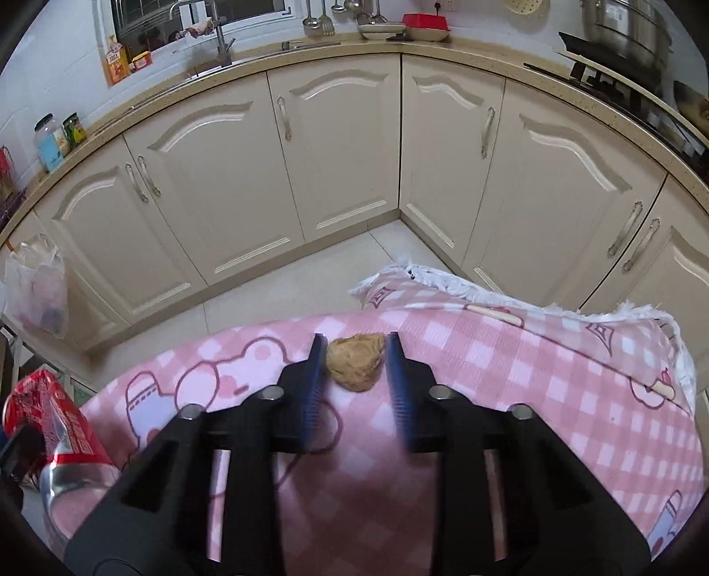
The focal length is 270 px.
Calculate the distance from the tablecloth at (532, 377) to the crumpled brown paper ball at (355, 363). Answer in a sentence.
The distance of the tablecloth at (532, 377) from the crumpled brown paper ball at (355, 363) is about 3.5 inches.
Calculate the distance from the spot at (185, 94) to the pale tiled floor at (275, 306). Answer in a sentence.
The distance of the spot at (185, 94) from the pale tiled floor at (275, 306) is about 30.5 inches.
Calculate the distance from the spot at (434, 173) to the spot at (562, 173). Answer in a sentence.
The distance of the spot at (434, 173) from the spot at (562, 173) is about 18.3 inches.
Calculate the distance from the spot at (279, 188) to the spot at (403, 85). Answer in a sentence.
The distance of the spot at (279, 188) from the spot at (403, 85) is about 21.4 inches.
Calculate the distance from the spot at (438, 177) to the spot at (244, 52). Answer in a sentence.
The distance of the spot at (438, 177) from the spot at (244, 52) is about 38.9 inches.
Let me know the depth of the spot at (438, 177). Answer in a sentence.
The spot at (438, 177) appears at a camera distance of 32.9 inches.
